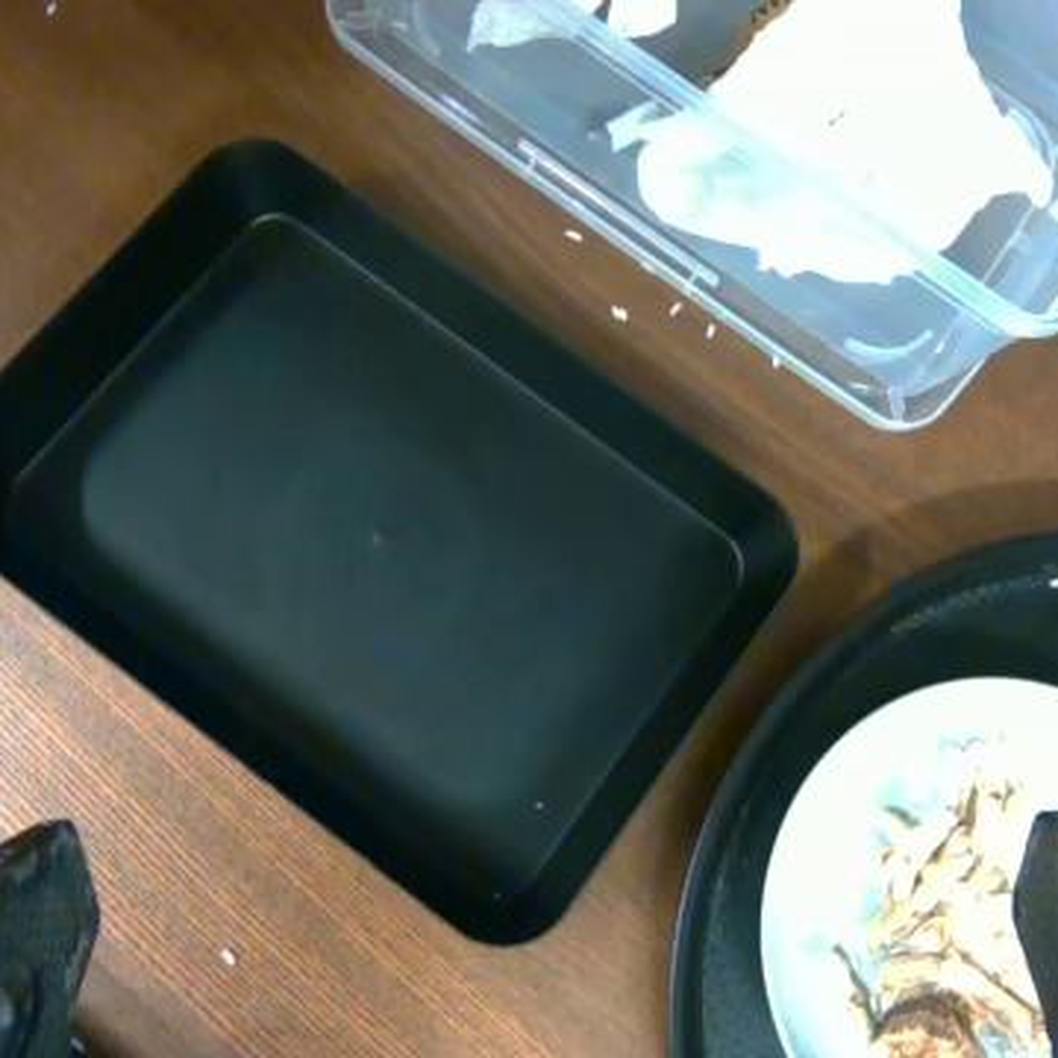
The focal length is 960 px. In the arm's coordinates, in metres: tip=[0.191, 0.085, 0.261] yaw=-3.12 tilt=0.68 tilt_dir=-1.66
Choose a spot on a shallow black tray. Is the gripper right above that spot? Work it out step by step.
Shallow black tray: pixel (427, 571)
Going straight down, the gripper lands at: (493, 778)
Gap right in the picture ≈ -0.027 m
Gap up in the picture ≈ 0.079 m
Picture right, in the arm's axes = (cos(yaw), sin(yaw)) = (cos(-3.12), sin(-3.12)) = (-1.000, -0.022)
Picture up, in the arm's axes = (-sin(yaw), cos(yaw)) = (0.022, -1.000)
Move = gap right × picture right + gap up × picture up = -0.027 × (-1.000, -0.022) + 0.079 × (0.022, -1.000) = (0.029, -0.078) m
Goal = tip + move = (0.191, 0.085) + (0.029, -0.078) = (0.220, 0.007) m
Length of the move = √(0.029² + (-0.078)²) = 0.083 m
Lined up (within 0.02 m)? 0.083 ≥ 0.02, so no
